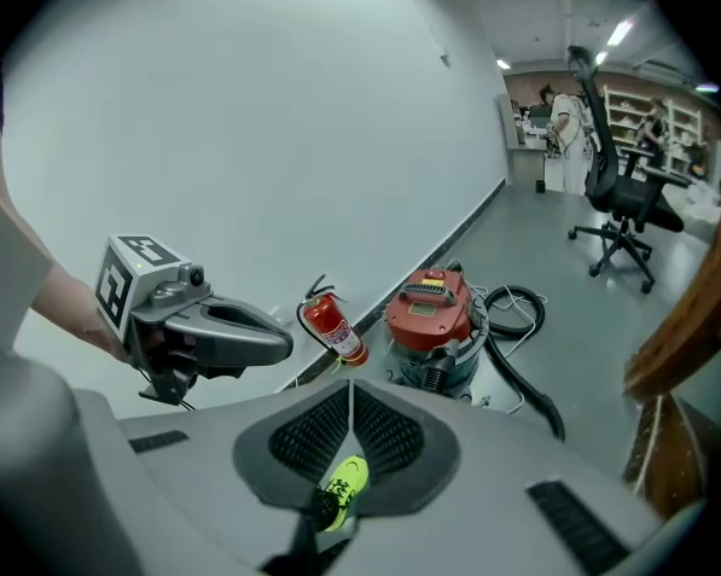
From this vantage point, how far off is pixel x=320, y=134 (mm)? Estimated at 529 millimeters.
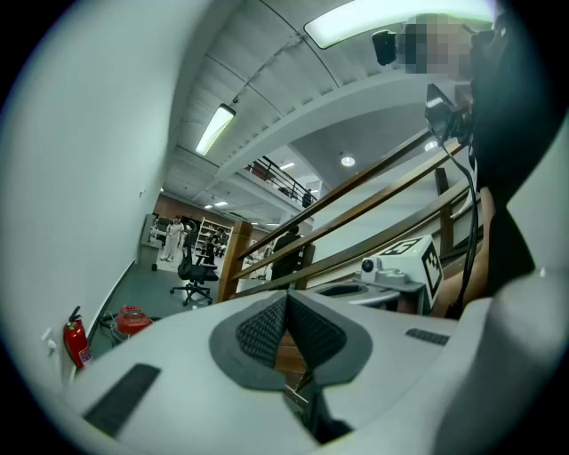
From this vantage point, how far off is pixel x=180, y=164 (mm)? Estimated at 2922 millimeters.
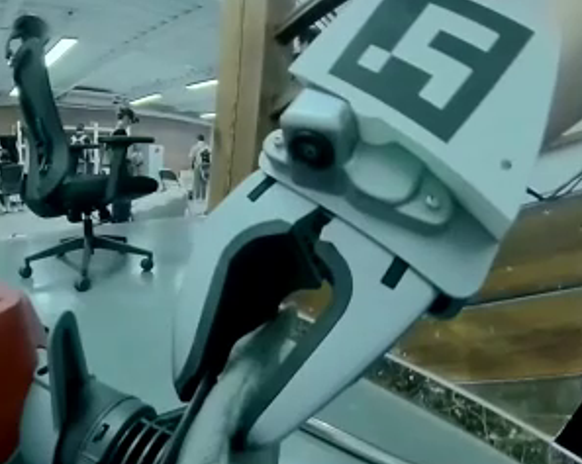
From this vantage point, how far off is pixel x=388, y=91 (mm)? Estimated at 113 millimeters.
